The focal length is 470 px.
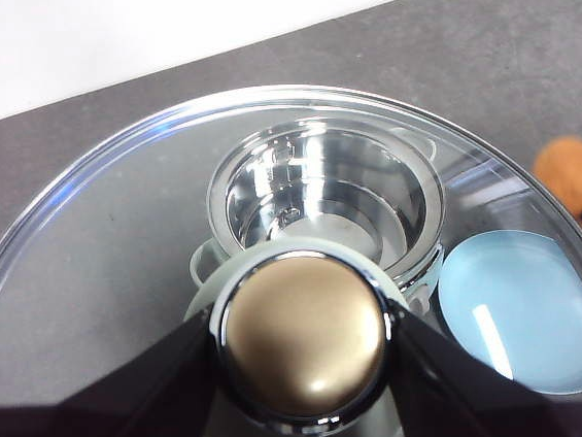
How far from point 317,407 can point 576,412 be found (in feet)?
0.172

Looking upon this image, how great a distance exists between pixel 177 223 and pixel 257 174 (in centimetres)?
17.2

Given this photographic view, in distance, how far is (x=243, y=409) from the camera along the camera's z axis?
0.101 meters

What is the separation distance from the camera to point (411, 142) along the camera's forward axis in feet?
1.708

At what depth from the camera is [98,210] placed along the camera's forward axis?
0.652 metres

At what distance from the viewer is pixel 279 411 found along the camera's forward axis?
97mm

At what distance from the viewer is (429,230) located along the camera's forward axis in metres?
0.449

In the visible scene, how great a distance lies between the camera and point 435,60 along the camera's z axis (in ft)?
2.742

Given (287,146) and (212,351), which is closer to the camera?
(212,351)

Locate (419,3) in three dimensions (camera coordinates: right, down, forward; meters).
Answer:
(0.265, -0.443, 0.964)

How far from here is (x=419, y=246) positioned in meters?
0.436

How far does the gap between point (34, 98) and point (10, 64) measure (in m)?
0.070

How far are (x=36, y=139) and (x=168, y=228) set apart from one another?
11.91 inches

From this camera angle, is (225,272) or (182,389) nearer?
(182,389)

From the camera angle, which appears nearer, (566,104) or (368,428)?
(368,428)

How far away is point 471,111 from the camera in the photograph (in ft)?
2.444

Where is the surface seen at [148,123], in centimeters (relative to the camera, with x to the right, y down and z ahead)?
(-7.7, -5.2, 25.7)
